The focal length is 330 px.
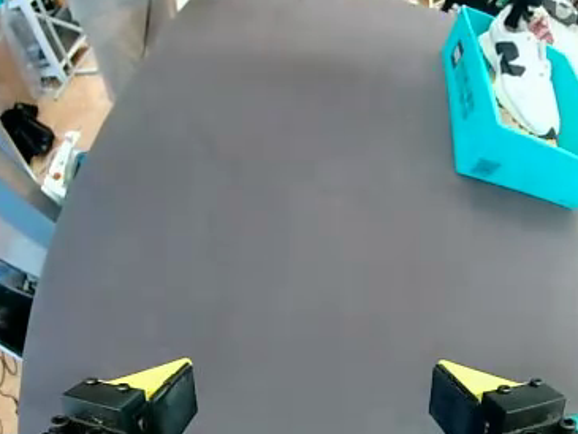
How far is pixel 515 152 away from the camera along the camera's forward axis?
0.424 meters

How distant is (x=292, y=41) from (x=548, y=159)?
1.782ft

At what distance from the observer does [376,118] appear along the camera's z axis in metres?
0.557

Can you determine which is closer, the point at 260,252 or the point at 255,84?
the point at 260,252

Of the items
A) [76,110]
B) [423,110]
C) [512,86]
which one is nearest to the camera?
[512,86]

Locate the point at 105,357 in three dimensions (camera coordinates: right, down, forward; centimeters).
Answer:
(-26.0, 18.7, 38.3)

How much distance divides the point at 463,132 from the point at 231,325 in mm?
481

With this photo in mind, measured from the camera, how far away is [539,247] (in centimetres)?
46.4

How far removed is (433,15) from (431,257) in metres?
0.716

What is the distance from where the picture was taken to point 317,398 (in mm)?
373

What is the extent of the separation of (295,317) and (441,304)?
0.679 feet

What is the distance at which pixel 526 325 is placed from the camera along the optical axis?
40.9cm

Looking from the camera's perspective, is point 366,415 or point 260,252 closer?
point 366,415

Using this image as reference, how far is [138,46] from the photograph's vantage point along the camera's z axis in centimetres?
85.2

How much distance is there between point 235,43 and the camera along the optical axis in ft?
2.096

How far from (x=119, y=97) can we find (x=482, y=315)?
29.53 inches

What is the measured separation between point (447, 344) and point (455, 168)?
0.972 feet

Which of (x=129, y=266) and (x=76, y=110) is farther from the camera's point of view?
(x=76, y=110)

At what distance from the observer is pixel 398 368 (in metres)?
0.389

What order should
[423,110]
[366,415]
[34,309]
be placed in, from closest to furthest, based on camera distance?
[366,415] < [34,309] < [423,110]

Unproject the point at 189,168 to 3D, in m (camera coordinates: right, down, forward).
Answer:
(-0.157, -0.077, 0.505)

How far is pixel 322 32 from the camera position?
663 millimetres

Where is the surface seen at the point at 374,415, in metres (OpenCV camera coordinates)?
(0.107, 0.254, 0.362)
